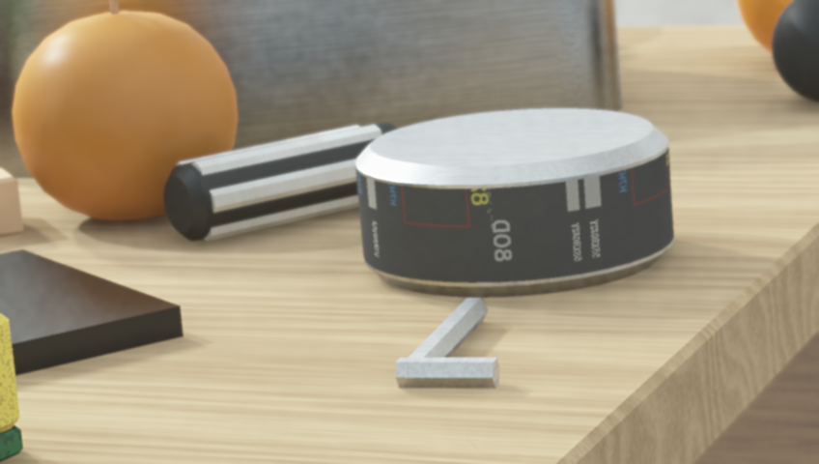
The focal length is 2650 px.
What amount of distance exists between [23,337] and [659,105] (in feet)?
1.127

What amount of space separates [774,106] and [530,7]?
9.2cm

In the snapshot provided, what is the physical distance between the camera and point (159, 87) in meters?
0.786

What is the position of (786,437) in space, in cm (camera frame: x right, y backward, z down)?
(48.5, -340.4, 26.4)

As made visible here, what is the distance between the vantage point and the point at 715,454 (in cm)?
335.8

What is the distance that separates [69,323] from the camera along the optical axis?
2.178ft

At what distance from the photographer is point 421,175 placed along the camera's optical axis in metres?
0.687

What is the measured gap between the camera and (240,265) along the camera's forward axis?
2.450ft

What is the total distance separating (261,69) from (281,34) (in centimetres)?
1.4

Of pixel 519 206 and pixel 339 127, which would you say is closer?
pixel 519 206

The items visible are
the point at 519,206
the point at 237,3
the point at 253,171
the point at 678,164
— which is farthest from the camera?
the point at 237,3

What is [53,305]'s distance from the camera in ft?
2.241

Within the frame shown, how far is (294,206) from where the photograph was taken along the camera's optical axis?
786 millimetres

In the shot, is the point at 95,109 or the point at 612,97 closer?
the point at 95,109

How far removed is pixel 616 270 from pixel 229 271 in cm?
11.6

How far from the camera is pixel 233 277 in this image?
73.3 centimetres

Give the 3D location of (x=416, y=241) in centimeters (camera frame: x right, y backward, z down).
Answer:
(0.2, -69.0, 0.2)

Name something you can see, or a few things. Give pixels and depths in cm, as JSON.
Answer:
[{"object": "screwdriver", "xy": [268, 184], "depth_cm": 77.7}, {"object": "can", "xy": [516, 202], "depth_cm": 67.8}]
